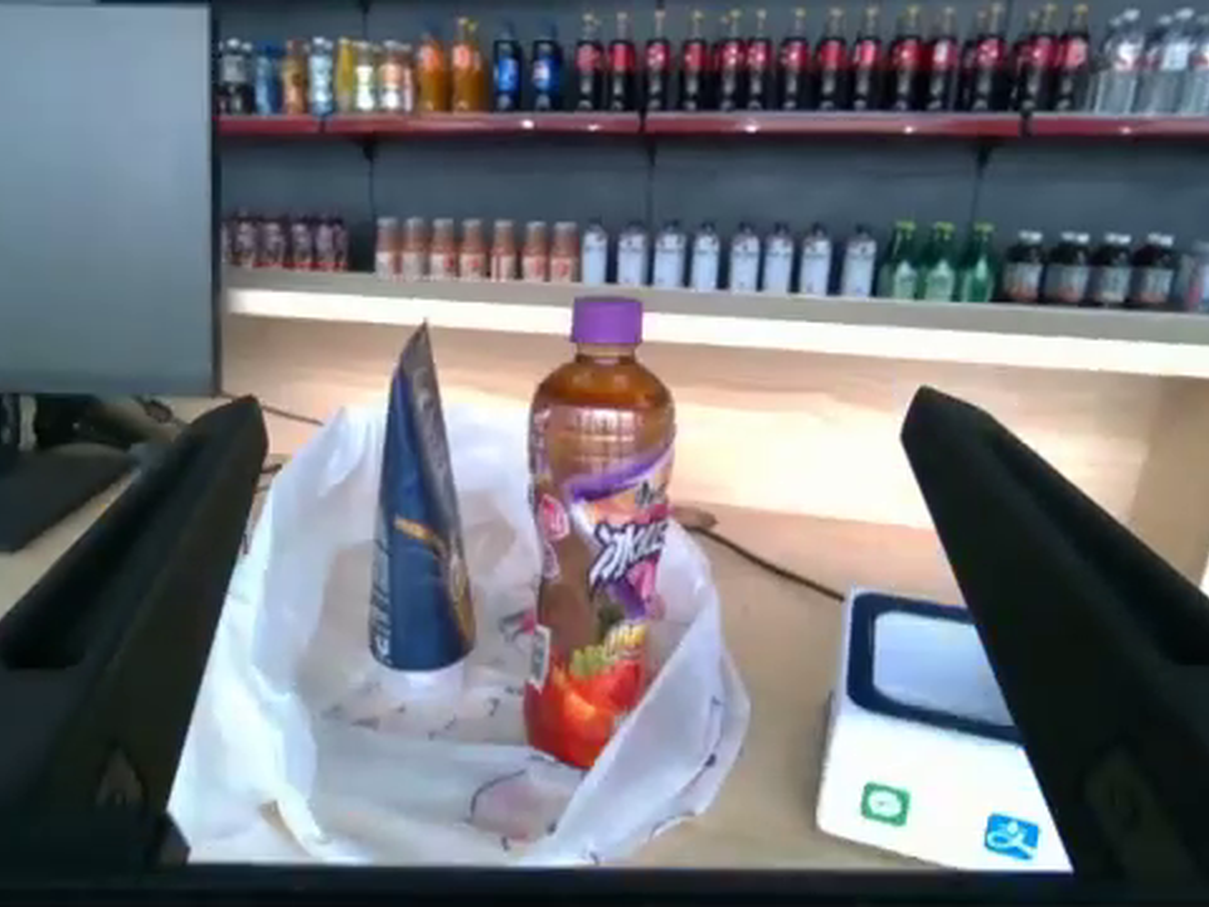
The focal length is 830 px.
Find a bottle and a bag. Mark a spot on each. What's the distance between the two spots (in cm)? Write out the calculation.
Bottle: at (603, 404), depth ≈ 33.1 cm
Bag: at (401, 779), depth ≈ 36.7 cm
Offset across the image ≈ 18.6 cm
Depth offset = 36.7 − 33.1 = 3.6 cm
Distance = √(offset across the image² + depth offset²) = √(18.6² + 3.6²) = 18.9 cm
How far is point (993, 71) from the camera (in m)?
1.491
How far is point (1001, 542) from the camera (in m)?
0.103
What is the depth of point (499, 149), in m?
1.982
